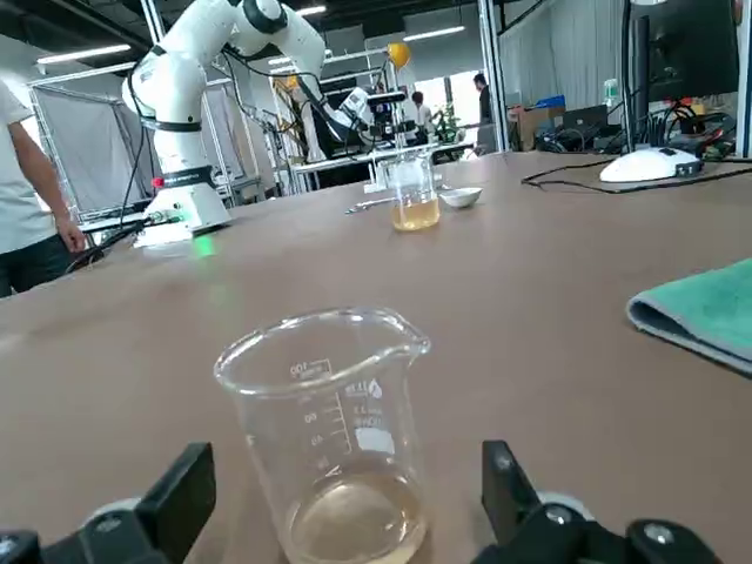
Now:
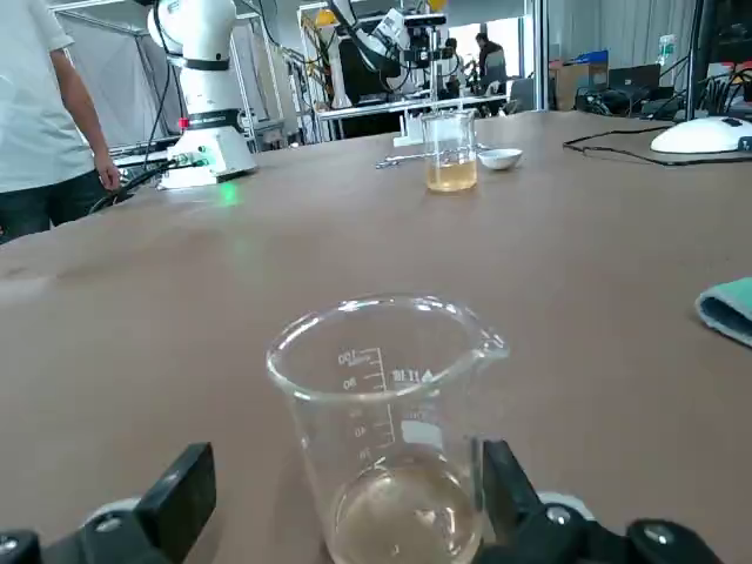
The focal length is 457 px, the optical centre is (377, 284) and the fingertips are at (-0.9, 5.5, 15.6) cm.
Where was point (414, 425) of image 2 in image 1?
[368, 433]
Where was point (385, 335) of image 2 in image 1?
[331, 347]
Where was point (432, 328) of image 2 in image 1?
[369, 336]
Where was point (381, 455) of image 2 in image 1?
[337, 463]
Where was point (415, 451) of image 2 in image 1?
[370, 458]
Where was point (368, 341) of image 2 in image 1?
[315, 354]
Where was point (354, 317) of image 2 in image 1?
[297, 334]
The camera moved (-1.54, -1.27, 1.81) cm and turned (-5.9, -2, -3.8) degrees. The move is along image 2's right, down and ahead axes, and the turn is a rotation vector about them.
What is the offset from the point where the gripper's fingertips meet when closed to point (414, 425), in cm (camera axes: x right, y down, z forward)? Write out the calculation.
Same point in image 1: (368, 433)
Lens distortion: small
Without the rotation = (368, 433) rotated by (5.9, 2, 3.8) degrees = (376, 382)
Parallax in y = 382 - 425 = -43 px
Pixels from centre = 382 - 284 = 98 px
Depth = (focal length * move down - pixels from centre * move ahead) / parallax = (457 * (-1.27) - 98 * 1.81) / (-43) = (-580.39 - 177.38) / (-43) = -757.77 / (-43) = 17.6 cm
Right of the camera = (x - centre x) * depth / focal length = (414 - 377) * 17.6 / 457 = 1.4 cm
Down from the camera = (y - centre y) * depth / focal length = (425 - 284) * 17.6 / 457 = 5.4 cm
From the fingertips = (right, down, depth) - fingertips = (1.4, 5.4, 17.6) - (-0.9, 5.5, 15.6) = (2.3, -0.1, 2.0) cm
Would closing now pinch that exact spot? no
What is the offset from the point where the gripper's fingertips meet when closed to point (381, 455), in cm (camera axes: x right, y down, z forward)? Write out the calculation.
Same point in image 1: (337, 463)
Lens distortion: small
Without the rotation = (337, 463) rotated by (5.9, 2, 3.8) degrees = (344, 408)
Parallax in y = 408 - 455 = -47 px
Pixels from centre = 408 - 284 = 124 px
Depth = (focal length * move down - pixels from centre * move ahead) / parallax = (457 * (-1.27) - 124 * 1.81) / (-47) = (-580.39 - 224.44) / (-47) = -804.83 / (-47) = 17.1 cm
Right of the camera = (x - centre x) * depth / focal length = (381 - 377) * 17.1 / 457 = 0.1 cm
Down from the camera = (y - centre y) * depth / focal length = (455 - 284) * 17.1 / 457 = 6.4 cm
From the fingertips = (right, down, depth) - fingertips = (0.1, 6.4, 17.1) - (-0.9, 5.5, 15.6) = (1.0, 0.9, 1.5) cm
Would closing now pinch that exact spot? maybe
